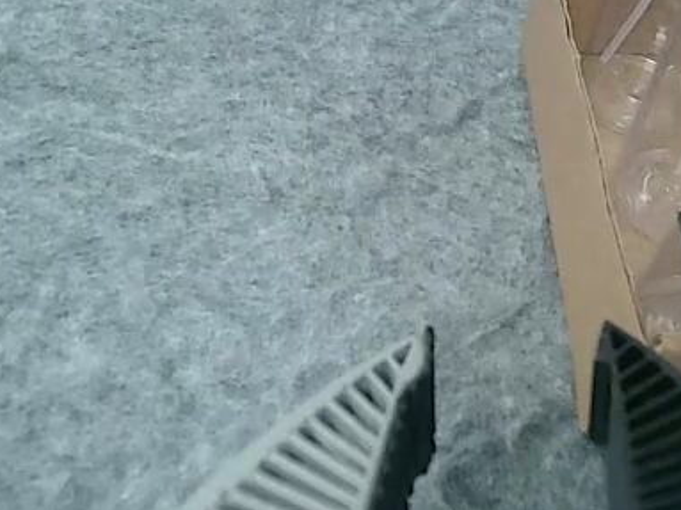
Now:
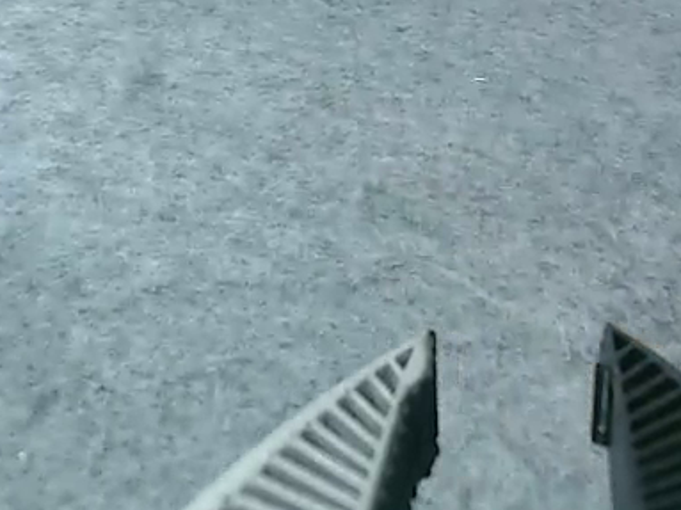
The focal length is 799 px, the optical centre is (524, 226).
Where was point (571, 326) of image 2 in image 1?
[267, 162]
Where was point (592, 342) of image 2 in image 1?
[295, 173]
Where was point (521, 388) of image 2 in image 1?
[217, 241]
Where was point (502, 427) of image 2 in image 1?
[197, 287]
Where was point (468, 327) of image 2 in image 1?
[145, 191]
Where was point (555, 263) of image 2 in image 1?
[242, 100]
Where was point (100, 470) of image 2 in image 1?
out of view
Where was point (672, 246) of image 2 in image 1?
[375, 54]
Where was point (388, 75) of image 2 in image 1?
out of view
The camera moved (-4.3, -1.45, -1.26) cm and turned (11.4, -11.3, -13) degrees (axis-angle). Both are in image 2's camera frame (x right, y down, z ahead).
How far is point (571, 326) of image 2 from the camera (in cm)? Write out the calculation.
In image 1: (267, 162)
Lens distortion: small
Corrected for the turn = (267, 162) rotated by (-11.4, 11.3, 13) degrees = (434, 284)
Parallax in x = 434 − 571 = -137 px
Pixels from centre = 434 − 524 = -90 px
Depth = (focal length × move right − pixels from centre × move ahead) / parallax = (799 × (-4.3) − (-90) × (-1.26)) / (-137) = (-3435.7 − 113.4) / (-137) = -3549.1 / (-137) = 25.9 cm
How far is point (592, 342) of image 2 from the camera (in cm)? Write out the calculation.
In image 1: (295, 173)
Lens distortion: small
Corrected for the turn = (295, 173) rotated by (-11.4, 11.3, 13) degrees = (457, 300)
Parallax in x = 457 − 592 = -135 px
Pixels from centre = 457 − 524 = -67 px
Depth = (focal length × move right − pixels from centre × move ahead) / parallax = (799 × (-4.3) − (-67) × (-1.26)) / (-135) = (-3435.7 − 84.42) / (-135) = -3520.12 / (-135) = 26.1 cm
